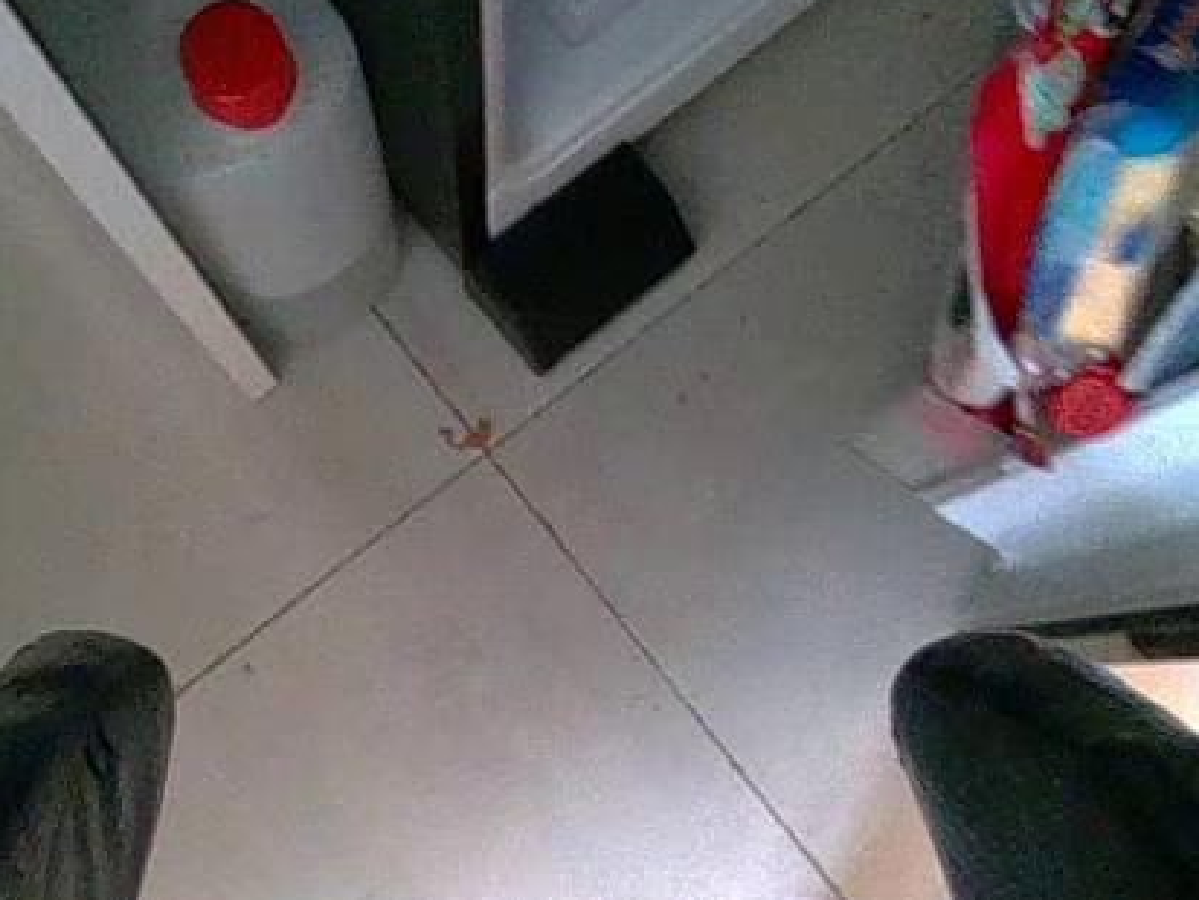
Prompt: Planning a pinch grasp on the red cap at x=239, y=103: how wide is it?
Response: 44 millimeters

